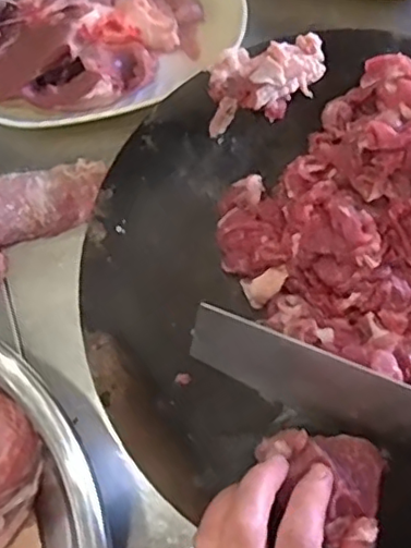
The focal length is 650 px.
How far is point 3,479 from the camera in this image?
1.206 feet

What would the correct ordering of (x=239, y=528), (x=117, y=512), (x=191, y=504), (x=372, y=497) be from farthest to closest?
1. (x=117, y=512)
2. (x=191, y=504)
3. (x=372, y=497)
4. (x=239, y=528)

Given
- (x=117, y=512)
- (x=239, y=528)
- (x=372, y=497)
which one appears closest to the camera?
(x=239, y=528)

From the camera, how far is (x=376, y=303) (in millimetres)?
366

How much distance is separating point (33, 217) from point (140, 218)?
8.3 centimetres

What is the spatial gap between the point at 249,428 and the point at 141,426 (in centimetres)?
6.3

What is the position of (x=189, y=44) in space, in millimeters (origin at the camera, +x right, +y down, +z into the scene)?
(-12, -174, 482)

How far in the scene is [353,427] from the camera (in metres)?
0.38

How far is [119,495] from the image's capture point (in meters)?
0.43

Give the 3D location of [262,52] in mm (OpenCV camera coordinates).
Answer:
(38, -150, 430)

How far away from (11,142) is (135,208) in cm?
14.0

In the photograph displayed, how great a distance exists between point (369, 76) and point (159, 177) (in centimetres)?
15.3

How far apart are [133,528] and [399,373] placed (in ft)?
0.63

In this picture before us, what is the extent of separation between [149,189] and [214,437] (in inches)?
6.32

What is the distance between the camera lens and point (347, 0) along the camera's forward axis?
1.590 feet

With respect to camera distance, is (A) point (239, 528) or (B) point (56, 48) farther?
(B) point (56, 48)

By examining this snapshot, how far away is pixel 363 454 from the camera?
0.36m

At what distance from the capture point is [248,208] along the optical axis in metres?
0.41

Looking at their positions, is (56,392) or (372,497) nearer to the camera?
(372,497)

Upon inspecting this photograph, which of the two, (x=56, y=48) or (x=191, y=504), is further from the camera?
(x=56, y=48)

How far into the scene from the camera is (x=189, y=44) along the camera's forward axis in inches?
18.99

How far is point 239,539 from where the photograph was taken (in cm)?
31.4

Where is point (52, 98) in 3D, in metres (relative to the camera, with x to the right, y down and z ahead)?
(-0.108, -0.124, 0.456)
